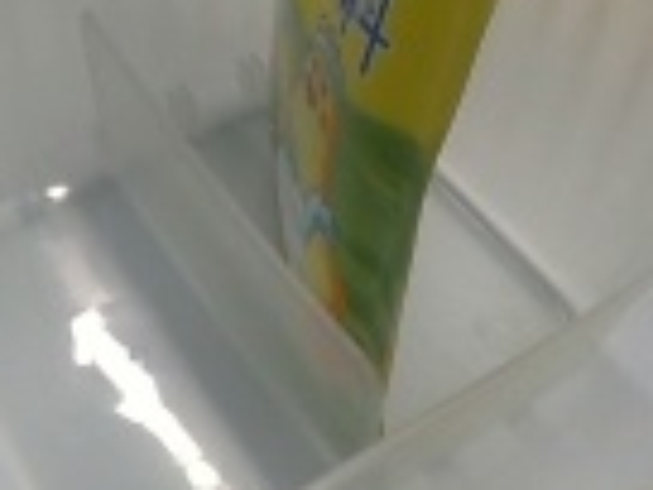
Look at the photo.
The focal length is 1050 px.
- Need depth of point (199, 487) from the camera. In mm, please.
- Around 251 mm
- Give me the range from the camera to point (391, 64). In mm, please.
- Around 166 mm
- Depth estimate for point (295, 434), please. In mm, please.
- Around 260 mm
- How far is it from point (199, 487) over to point (391, 64), in mm?
- Around 128 mm
